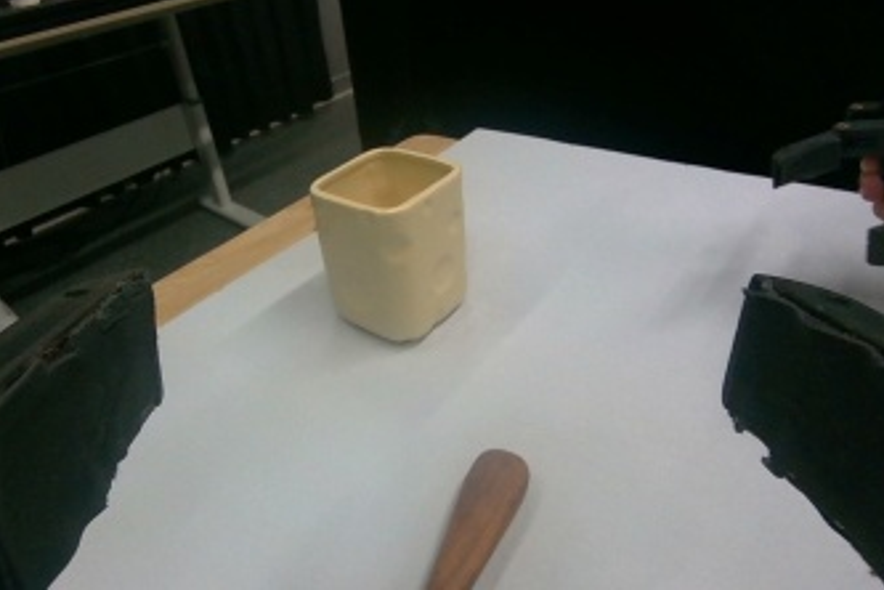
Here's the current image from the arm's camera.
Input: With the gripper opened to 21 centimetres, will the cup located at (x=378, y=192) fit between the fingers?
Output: yes
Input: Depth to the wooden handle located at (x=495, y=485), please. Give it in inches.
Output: 11.4
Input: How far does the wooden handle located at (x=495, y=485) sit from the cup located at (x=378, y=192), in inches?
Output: 8.8
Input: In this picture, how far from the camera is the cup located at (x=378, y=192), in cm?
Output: 42.6
